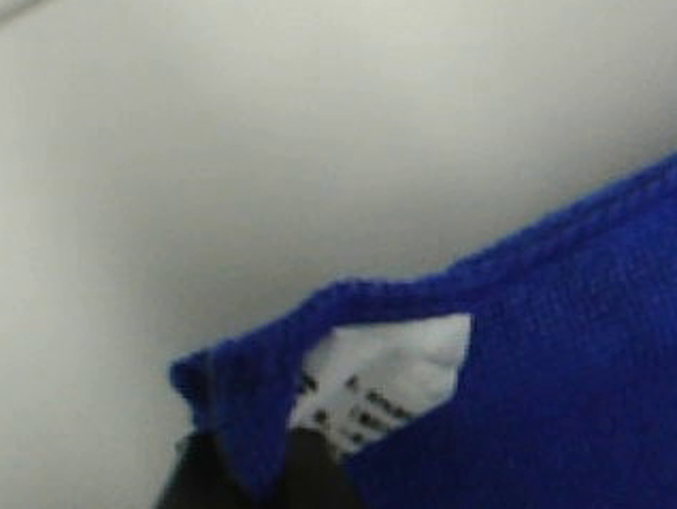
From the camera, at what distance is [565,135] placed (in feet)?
0.711

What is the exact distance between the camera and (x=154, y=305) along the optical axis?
20.4 cm

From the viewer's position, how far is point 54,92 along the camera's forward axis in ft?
0.705

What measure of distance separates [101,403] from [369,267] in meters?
0.058

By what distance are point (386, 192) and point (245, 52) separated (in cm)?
4.2

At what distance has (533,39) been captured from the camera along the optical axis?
0.730ft

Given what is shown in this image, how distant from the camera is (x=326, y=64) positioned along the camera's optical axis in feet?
0.719

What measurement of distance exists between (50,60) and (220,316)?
0.217 feet

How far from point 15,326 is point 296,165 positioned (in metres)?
0.065

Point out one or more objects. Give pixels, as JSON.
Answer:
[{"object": "small white tag", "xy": [380, 378]}]

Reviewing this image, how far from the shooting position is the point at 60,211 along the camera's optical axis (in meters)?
0.208

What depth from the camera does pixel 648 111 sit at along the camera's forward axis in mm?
219

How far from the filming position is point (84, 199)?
20.9 cm

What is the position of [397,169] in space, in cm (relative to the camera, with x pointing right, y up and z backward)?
(1.2, 1.7, -21.4)

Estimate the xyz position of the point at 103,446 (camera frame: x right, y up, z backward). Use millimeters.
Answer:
(-44, -36, -196)
